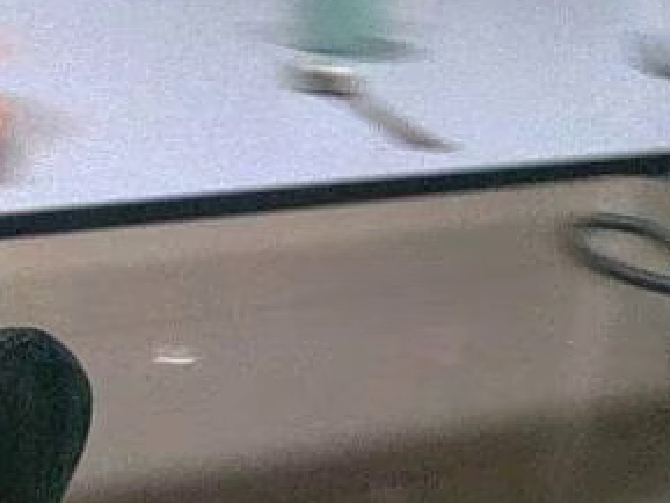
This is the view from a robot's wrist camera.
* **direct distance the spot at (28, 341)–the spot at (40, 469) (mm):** 13
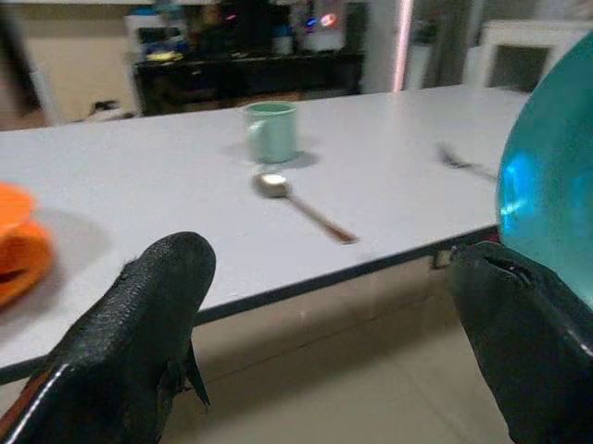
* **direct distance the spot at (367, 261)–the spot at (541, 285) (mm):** 267
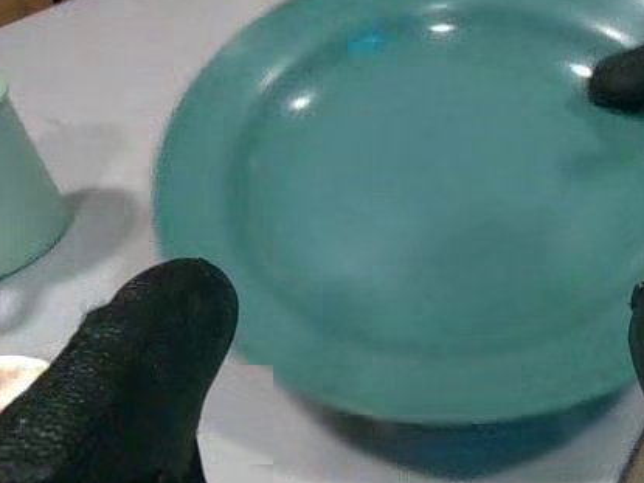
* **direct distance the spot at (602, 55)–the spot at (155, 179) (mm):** 192
